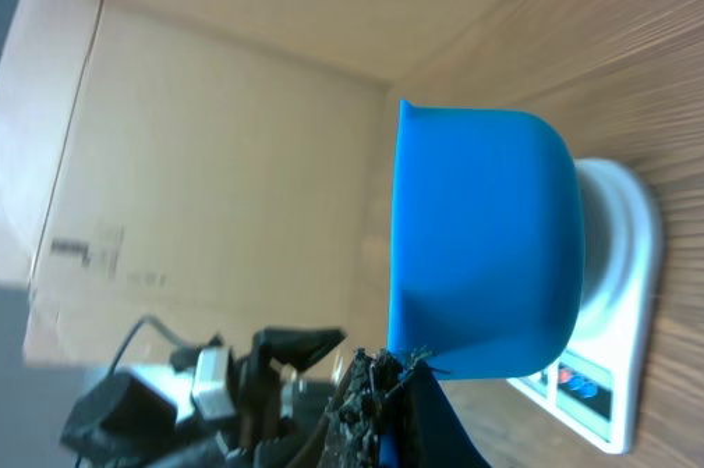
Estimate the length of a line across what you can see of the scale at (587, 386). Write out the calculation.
Real size ≈ 21.8 cm
Opposite edges: (568, 426), (610, 160)
Apparent size = √((610 - 568)² + (426 - 160)²) = 269 px
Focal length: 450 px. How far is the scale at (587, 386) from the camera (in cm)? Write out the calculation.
Depth = focal length · real size / apparent size = 450 · 21.8 / 269 = 36.5 cm
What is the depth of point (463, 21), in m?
0.727
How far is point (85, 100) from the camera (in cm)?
85.1
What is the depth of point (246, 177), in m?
1.005
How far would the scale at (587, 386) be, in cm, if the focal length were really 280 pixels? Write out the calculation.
Depth = focal length · real size / apparent size = 280 · 21.8 / 269 = 22.7 cm
